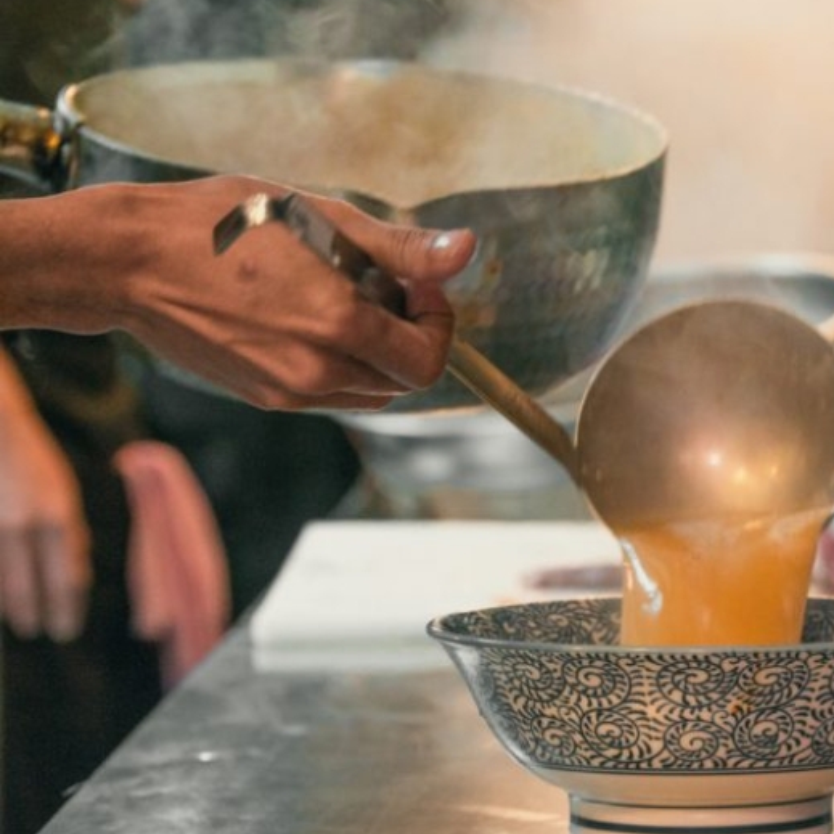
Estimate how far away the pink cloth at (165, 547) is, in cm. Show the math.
Endpoints: (145, 439), (173, 685)
Physical size: about 19.8 cm
Size in the image = sqrt((173 - 145)^2 + (685 - 439)^2) = 248 px
Focal length: about 3410 px
Depth = focal length * physical size / size in the image = 3410 * 19.8 / 248 = 272.2 cm
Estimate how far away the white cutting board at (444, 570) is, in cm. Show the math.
Endpoints: (267, 590), (617, 590)
Physical size: about 20.0 cm
Size in the image = 617 - 267 = 350 px
Depth = focal length * physical size / size in the image = 3410 * 20.0 / 350 = 194.9 cm
